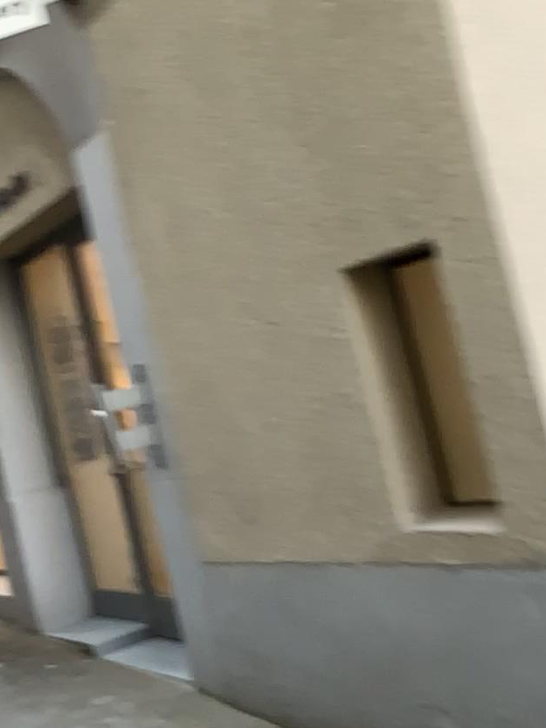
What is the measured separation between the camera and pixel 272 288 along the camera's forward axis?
4328 millimetres

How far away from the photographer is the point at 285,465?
447 centimetres

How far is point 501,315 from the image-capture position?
335cm

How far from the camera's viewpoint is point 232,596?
498 cm

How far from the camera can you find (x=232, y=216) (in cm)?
447

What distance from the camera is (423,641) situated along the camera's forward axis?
13.1ft

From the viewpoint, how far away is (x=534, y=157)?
3.37m

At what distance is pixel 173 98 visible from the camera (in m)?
4.69

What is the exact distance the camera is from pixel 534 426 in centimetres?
334
